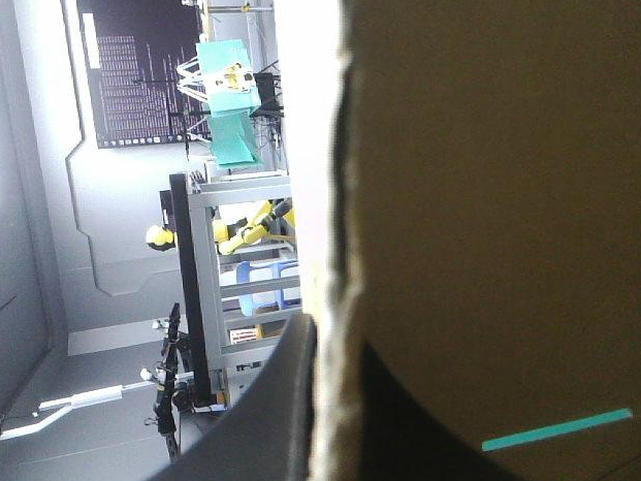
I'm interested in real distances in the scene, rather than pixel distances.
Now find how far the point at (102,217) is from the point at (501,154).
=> 4.85 m
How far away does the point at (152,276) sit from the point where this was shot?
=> 4.72 m
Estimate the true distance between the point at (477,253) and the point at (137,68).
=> 4.78 m
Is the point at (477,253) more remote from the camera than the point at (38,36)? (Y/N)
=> N
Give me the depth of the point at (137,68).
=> 4.35 m
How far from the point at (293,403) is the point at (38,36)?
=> 5.01 m
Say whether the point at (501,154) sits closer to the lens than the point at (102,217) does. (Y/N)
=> Y
